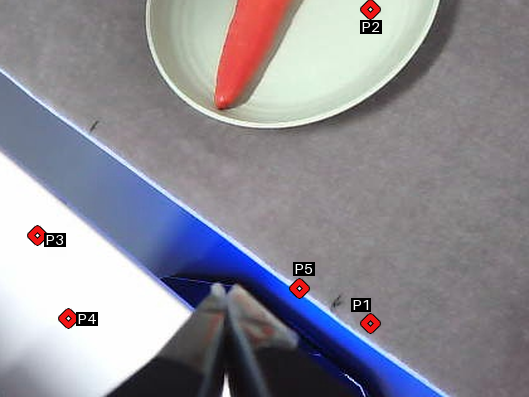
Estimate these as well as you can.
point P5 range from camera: 35.2 cm
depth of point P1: 33.7 cm
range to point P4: 38.0 cm
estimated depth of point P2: 38.5 cm
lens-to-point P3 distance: 40.1 cm
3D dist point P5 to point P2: 19.2 cm
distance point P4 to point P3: 6.6 cm
